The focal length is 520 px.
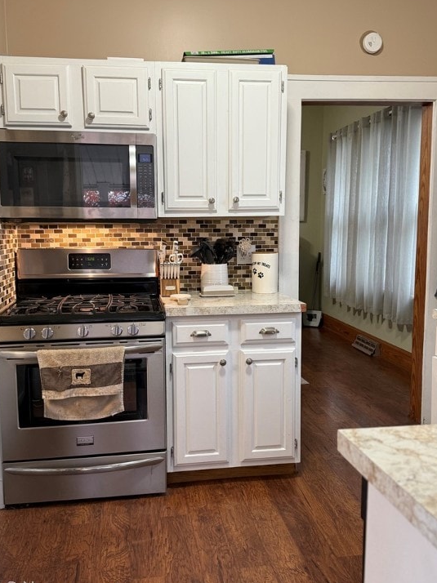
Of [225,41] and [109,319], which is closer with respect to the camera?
[109,319]

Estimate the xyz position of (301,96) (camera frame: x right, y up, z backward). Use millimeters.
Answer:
(482, 1127, -3043)

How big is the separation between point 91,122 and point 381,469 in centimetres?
227

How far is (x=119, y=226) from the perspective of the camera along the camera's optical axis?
2950mm

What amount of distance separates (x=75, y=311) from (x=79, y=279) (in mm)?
471

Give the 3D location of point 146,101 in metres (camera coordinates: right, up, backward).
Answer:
(-0.36, 0.95, -2.63)

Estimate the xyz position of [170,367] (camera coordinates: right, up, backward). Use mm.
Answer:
(-235, -373, -2555)

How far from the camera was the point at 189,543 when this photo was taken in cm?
217

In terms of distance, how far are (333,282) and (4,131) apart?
4.25 meters

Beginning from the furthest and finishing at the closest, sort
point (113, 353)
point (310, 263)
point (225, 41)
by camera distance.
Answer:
point (310, 263) > point (225, 41) > point (113, 353)

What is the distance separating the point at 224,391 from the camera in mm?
2606

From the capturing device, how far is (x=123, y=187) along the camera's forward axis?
2.65m

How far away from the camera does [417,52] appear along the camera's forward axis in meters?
3.15

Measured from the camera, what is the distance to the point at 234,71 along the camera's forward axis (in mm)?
2677

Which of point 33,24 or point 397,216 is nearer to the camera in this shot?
point 33,24

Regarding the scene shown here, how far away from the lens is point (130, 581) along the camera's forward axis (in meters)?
1.94

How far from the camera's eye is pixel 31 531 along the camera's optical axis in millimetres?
2257

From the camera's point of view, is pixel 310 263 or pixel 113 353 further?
pixel 310 263

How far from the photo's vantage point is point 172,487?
2.65m

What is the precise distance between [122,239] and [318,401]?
1.92 metres

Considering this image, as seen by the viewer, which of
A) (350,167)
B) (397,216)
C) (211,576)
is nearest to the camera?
(211,576)

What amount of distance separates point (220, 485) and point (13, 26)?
2641mm

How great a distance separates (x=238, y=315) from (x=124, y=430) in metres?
0.78
